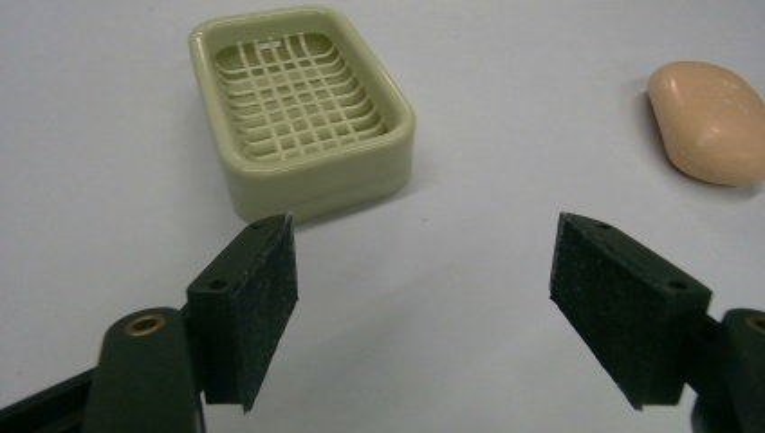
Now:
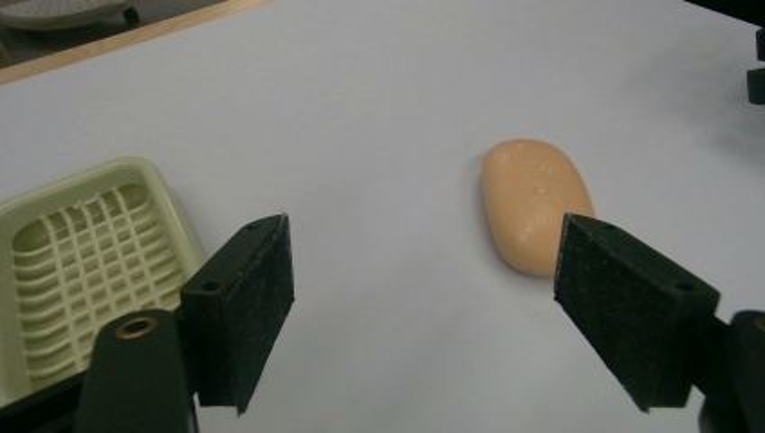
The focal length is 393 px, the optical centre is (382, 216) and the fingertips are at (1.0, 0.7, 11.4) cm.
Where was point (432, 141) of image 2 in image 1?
[588, 60]
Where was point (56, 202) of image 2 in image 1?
[253, 33]
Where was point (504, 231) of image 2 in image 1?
[683, 132]
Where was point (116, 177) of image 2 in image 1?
[306, 23]
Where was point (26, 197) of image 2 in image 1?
[229, 21]
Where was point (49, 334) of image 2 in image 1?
[259, 145]
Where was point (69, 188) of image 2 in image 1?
[266, 22]
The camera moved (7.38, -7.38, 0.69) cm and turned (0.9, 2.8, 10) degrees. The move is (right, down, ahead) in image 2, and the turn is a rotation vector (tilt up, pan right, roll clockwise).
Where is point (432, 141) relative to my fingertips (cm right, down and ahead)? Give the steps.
In image 1: (588, 60)
Lens distortion: small
Corrected for the turn = (588, 60) rotated by (-0.9, -2.8, -10) degrees = (534, 40)
Disparity in x = 534 - 432 = 102 px
Pixels from centre = 534 - 382 = 152 px
Depth = (focal length * move right - pixels from centre * move ahead) / disparity = (393 * 7.38 - 152 * 0.69) / 102 = (2900.34 - 104.88) / 102 = 2795.46 / 102 = 27.4 cm
Right of the camera = (x - centre x) * depth / focal length = (432 - 382) * 27.4 / 393 = 3.5 cm
Down from the camera = (y - centre y) * depth / focal length = (141 - 216) * 27.4 / 393 = -5.2 cm
From the fingertips = (right, down, depth) - fingertips = (3.5, -5.2, 27.4) - (1.0, 0.7, 11.4) = (2.5, -5.9, 16.0) cm
Is that point where the fingertips would close? no
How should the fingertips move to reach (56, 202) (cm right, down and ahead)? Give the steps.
In image 1: (253, 33)
Lens distortion: small
Corrected for the turn = (253, 33) rotated by (-0.9, -2.8, -10) degrees = (202, 64)
Disparity in x = 202 - 56 = 146 px
Pixels from centre = 202 - 382 = -180 px
Depth = (focal length * move right - pixels from centre * move ahead) / disparity = (393 * 7.38 - (-180) * 0.69) / 146 = (2900.34 - (-124.2)) / 146 = 3024.54 / 146 = 20.7 cm
Right of the camera: about -17.4 cm
Down from the camera: about -0.7 cm
From the fingertips = (right, down, depth) - fingertips = (-17.4, -0.7, 20.7) - (1.0, 0.7, 11.4) = (-18.4, -1.4, 9.3) cm
Is that point where the fingertips would close? no
